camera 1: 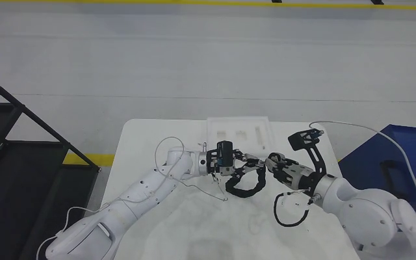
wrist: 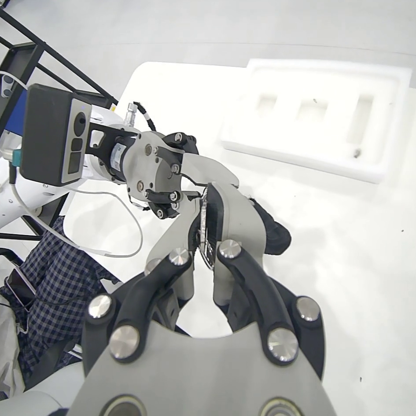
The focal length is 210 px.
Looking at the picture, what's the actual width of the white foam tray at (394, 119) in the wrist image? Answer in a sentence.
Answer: In reality, the white foam tray at (394, 119) in the wrist image is 0.286 m wide.
